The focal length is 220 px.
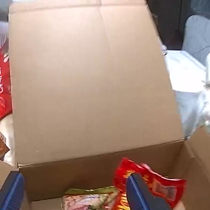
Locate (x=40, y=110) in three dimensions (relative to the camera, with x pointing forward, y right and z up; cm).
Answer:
(26.5, -8.0, -0.7)

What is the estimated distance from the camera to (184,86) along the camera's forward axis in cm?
38.2

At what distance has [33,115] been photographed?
0.858 ft

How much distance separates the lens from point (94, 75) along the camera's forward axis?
293 mm

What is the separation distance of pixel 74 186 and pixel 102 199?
6.6cm

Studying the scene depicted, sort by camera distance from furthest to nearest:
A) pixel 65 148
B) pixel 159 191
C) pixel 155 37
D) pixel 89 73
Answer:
pixel 155 37 → pixel 89 73 → pixel 65 148 → pixel 159 191

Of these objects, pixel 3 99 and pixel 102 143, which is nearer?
pixel 102 143

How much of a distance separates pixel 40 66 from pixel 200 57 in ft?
1.995

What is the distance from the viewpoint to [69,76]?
11.22 inches

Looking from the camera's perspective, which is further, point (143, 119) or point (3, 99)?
point (3, 99)

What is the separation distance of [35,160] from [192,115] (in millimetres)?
288

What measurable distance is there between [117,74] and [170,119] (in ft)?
0.319

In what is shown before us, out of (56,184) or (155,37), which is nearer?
(56,184)

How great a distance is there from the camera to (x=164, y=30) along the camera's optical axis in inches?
123.13

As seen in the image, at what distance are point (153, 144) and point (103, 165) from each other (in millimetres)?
73

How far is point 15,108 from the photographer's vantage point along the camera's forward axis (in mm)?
258

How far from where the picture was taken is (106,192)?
25.9 centimetres

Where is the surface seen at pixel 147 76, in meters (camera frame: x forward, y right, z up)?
(0.311, 0.061, 0.041)

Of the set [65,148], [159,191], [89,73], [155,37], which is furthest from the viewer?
[155,37]

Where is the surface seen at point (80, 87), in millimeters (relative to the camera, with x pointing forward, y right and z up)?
(284, -31, 23)

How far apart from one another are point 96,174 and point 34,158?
0.090 m

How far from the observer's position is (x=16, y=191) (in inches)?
3.84

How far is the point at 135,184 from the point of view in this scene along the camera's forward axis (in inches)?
4.15
